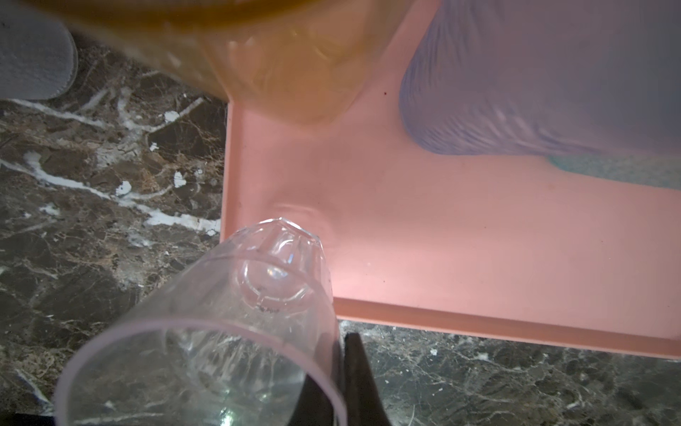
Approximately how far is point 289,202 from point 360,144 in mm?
61

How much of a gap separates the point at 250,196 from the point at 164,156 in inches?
2.52

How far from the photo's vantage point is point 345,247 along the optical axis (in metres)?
0.172

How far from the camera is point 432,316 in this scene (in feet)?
0.579

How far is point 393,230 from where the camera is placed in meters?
0.171

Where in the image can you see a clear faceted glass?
(221, 332)

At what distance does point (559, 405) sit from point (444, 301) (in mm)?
141

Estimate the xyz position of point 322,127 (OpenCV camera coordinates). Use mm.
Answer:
(-12, -52, 159)

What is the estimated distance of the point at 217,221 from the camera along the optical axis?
6.71 inches

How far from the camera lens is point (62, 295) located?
0.176 m

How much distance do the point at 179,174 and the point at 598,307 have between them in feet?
1.065

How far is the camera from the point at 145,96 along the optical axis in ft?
0.516

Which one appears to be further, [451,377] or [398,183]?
[451,377]

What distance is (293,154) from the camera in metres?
0.161

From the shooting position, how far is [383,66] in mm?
155

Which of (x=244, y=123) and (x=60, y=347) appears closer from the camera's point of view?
(x=244, y=123)

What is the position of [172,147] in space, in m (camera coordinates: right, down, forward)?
(-0.114, -0.040, 0.162)
